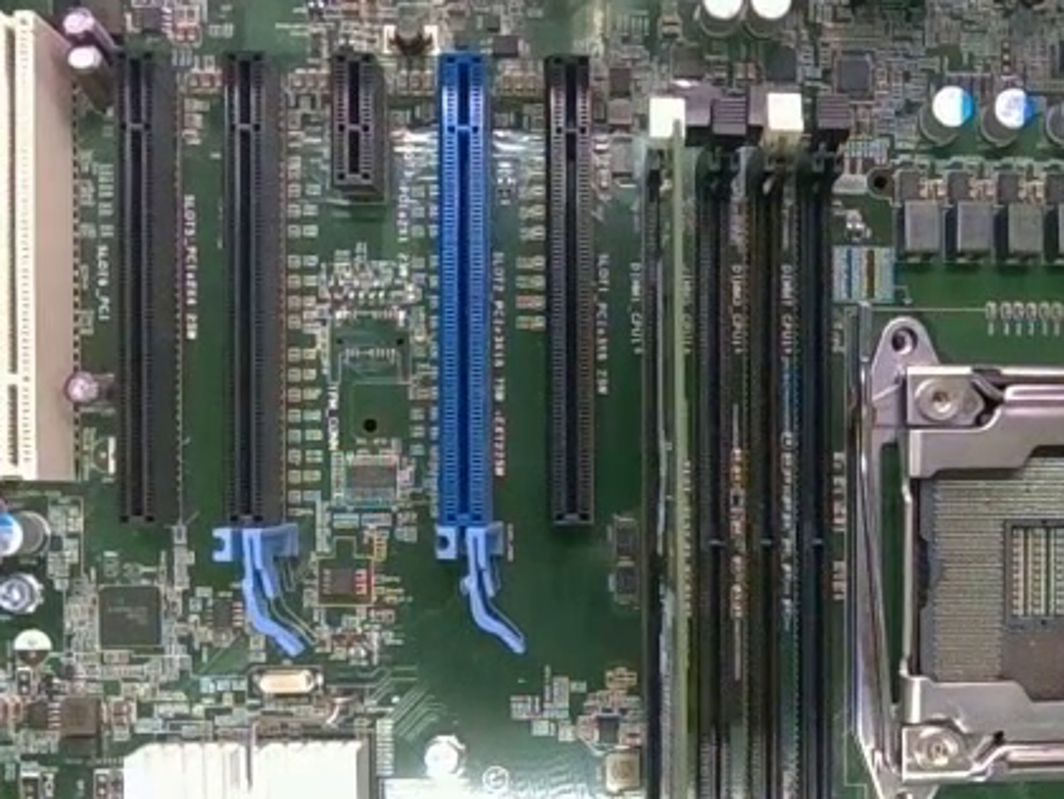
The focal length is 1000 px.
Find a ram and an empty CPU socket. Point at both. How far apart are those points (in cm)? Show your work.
Ram: at (671, 494), depth ≈ 20.0 cm
Empty CPU socket: at (1042, 557), depth ≈ 20.2 cm
Difference in the image plane ≈ 7.7 cm
Depth difference = 20.2 - 20.0 = 0.2 cm
Distance = sqrt(difference in the image plane^2 + depth difference^2) = sqrt(7.7^2 + 0.2^2) = 7.7 cm
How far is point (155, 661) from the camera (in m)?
0.197
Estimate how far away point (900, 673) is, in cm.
20.0
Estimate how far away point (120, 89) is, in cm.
18.8
